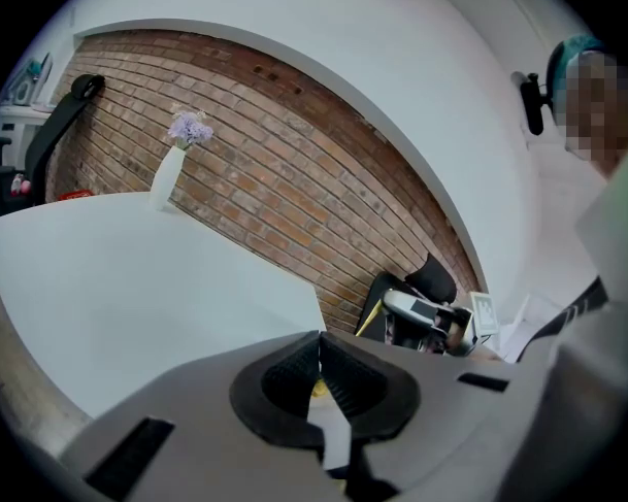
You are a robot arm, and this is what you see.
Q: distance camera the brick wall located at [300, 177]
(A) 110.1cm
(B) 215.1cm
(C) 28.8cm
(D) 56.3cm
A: (D) 56.3cm
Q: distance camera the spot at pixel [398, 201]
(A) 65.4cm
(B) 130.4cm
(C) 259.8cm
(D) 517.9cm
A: (A) 65.4cm
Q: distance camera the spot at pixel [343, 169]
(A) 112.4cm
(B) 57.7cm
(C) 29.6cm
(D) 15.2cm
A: (B) 57.7cm
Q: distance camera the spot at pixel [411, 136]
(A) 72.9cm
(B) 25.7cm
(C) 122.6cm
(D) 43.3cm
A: (D) 43.3cm
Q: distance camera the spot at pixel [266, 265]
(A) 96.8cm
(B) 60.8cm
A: (B) 60.8cm
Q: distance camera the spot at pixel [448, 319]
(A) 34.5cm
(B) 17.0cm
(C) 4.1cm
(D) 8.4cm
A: (B) 17.0cm
